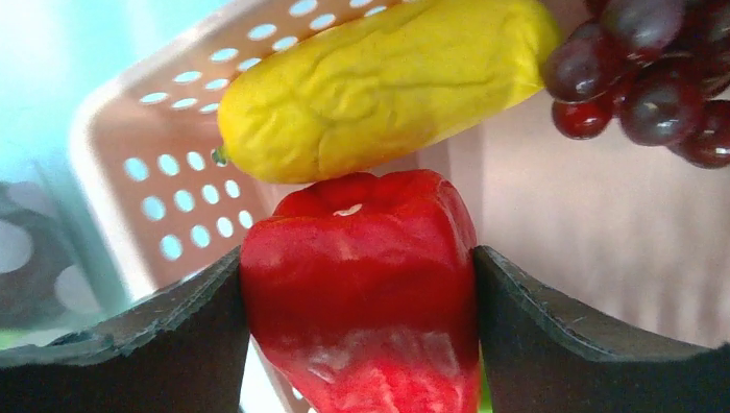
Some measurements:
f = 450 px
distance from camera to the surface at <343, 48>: 14.3 centimeters
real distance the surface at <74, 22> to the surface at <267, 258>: 20.6 centimeters
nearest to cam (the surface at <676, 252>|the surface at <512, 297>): The surface at <512, 297>
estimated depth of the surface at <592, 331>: 7.9 centimeters
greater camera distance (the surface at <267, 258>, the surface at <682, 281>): The surface at <682, 281>
